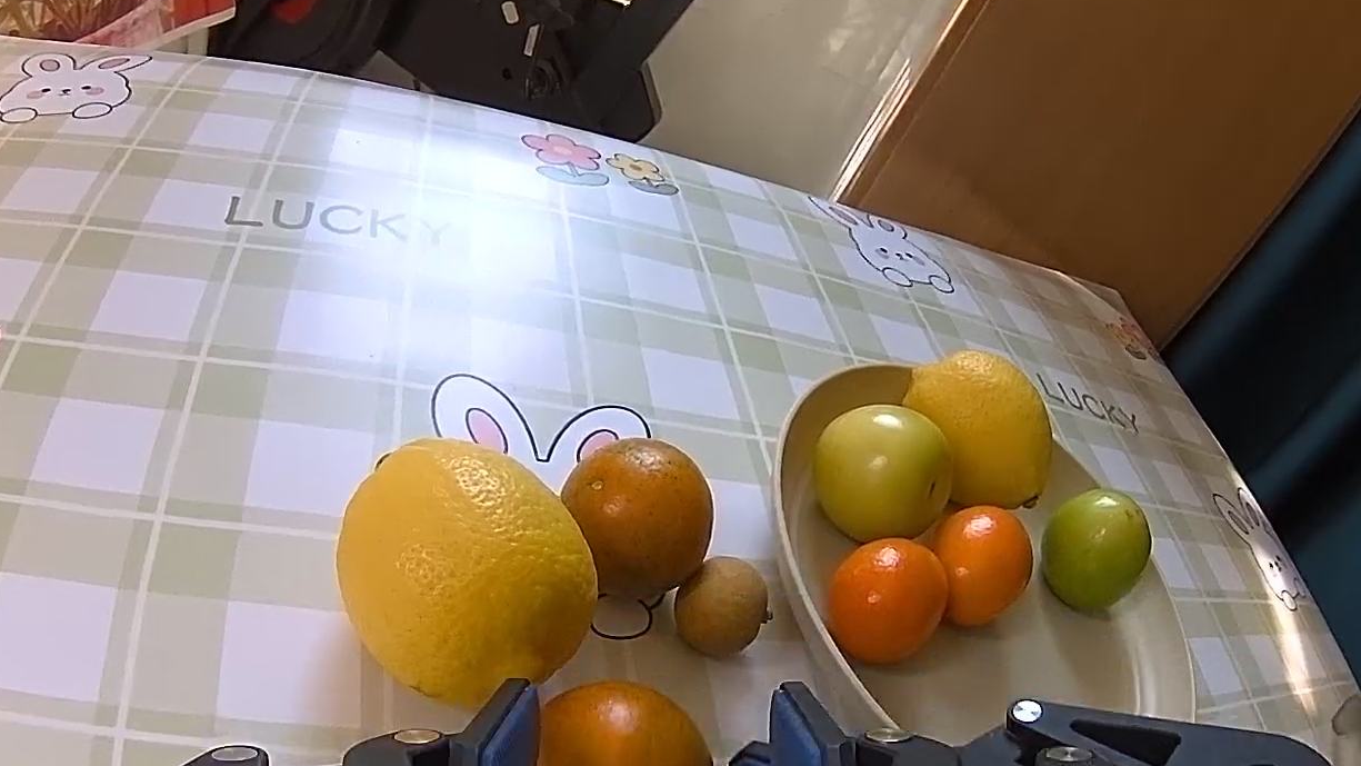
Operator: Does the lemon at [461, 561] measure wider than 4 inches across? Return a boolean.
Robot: false
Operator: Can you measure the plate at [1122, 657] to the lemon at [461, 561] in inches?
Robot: 10.5 inches
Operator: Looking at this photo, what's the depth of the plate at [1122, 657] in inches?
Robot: 11.5 inches
